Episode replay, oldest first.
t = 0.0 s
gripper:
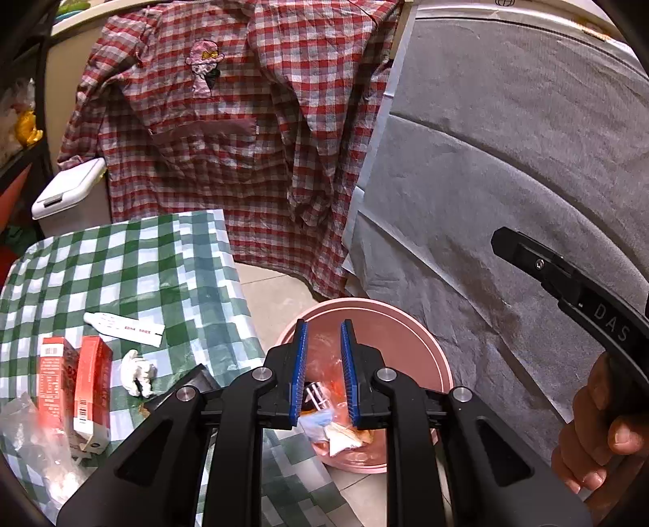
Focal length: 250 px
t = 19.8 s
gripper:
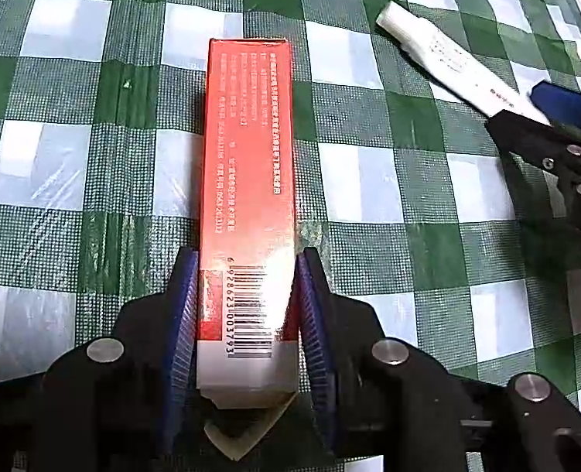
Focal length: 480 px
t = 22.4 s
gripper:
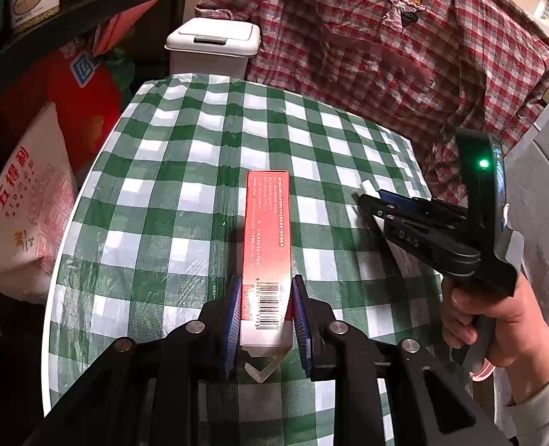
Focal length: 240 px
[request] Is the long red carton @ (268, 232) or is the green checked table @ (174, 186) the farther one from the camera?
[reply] The green checked table
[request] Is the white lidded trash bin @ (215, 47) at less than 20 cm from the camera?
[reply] No
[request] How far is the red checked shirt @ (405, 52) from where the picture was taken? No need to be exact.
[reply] 42 cm
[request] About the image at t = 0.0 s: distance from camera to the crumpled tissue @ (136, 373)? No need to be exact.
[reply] 17 cm
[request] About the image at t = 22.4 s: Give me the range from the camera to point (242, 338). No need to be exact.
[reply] 11 cm
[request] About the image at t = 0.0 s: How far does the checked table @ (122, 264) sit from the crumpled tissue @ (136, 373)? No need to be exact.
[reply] 18 cm
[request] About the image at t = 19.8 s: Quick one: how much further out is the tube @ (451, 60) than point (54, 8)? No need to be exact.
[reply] 5 cm
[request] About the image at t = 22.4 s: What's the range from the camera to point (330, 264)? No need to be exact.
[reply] 22 cm
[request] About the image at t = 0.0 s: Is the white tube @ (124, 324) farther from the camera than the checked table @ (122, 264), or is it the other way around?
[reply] The checked table
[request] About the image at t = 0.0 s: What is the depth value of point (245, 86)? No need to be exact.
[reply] 42 cm
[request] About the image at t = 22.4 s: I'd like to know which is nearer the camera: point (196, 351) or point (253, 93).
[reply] Point (196, 351)
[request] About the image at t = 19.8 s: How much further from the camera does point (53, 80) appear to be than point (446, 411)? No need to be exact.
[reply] 8 cm
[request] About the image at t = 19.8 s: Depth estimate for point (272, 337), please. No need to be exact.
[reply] 12 cm
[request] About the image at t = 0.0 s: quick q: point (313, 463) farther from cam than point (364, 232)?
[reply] No
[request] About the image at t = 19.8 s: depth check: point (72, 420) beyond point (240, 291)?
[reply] No
